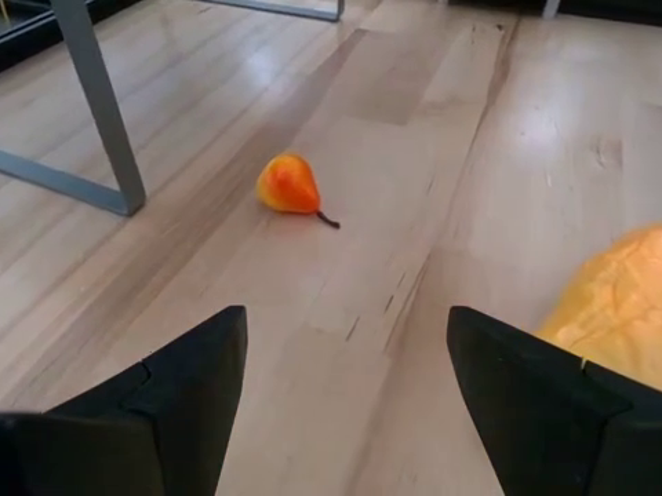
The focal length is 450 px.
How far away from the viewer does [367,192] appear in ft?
0.881

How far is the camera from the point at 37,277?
21.8 cm

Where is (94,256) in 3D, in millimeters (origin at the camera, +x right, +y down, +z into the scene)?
(-125, 5, 228)

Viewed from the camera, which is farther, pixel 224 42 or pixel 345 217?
pixel 224 42

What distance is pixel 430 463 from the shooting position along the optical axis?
16.4cm

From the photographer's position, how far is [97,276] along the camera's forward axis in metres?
0.220

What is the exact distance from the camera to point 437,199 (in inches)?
10.46

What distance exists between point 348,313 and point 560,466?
14.3cm

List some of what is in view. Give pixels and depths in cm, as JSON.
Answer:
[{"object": "tiny pear-shaped orange fruit", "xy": [288, 185], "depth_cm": 23.8}]

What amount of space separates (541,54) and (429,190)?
0.227 metres

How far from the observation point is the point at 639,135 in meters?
0.316

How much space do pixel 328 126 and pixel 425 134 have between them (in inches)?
2.64

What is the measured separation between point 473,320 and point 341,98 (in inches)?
11.08

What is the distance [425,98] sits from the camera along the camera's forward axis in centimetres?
34.6

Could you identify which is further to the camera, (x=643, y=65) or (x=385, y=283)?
(x=643, y=65)

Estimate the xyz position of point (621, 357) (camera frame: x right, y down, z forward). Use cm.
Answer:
(9.2, 3.5, 14.5)

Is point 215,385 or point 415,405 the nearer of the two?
point 215,385

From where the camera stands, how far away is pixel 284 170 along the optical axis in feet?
0.778
